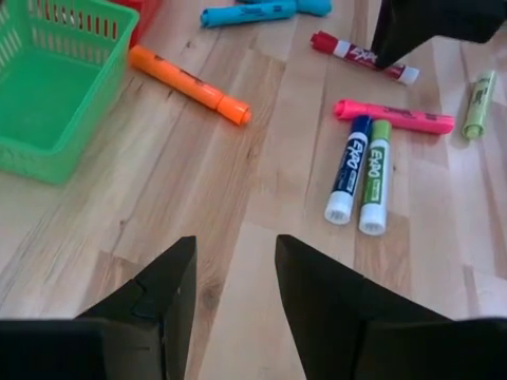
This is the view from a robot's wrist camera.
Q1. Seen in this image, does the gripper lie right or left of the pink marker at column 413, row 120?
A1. Left

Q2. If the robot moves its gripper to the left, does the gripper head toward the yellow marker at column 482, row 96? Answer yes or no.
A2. No

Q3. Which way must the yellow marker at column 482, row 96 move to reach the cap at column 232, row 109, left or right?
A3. Left

